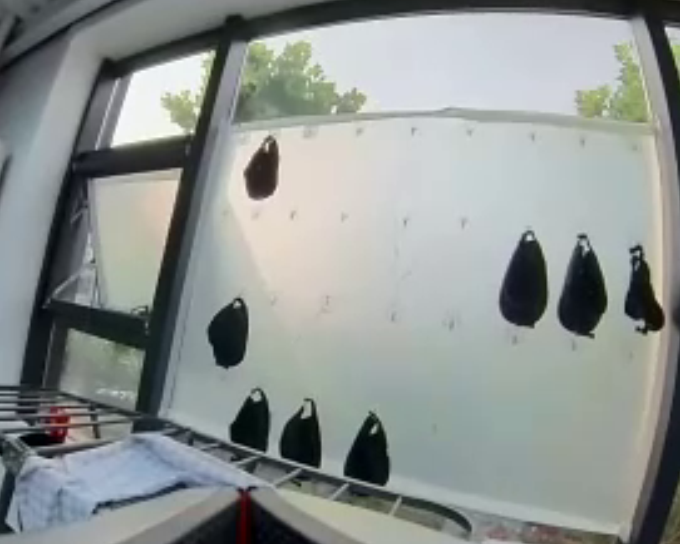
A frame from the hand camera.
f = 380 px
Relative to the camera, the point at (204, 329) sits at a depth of 5 feet.
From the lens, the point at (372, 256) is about 4 feet away.
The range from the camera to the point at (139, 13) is 5 feet.
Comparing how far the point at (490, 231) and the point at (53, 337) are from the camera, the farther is the point at (53, 337).
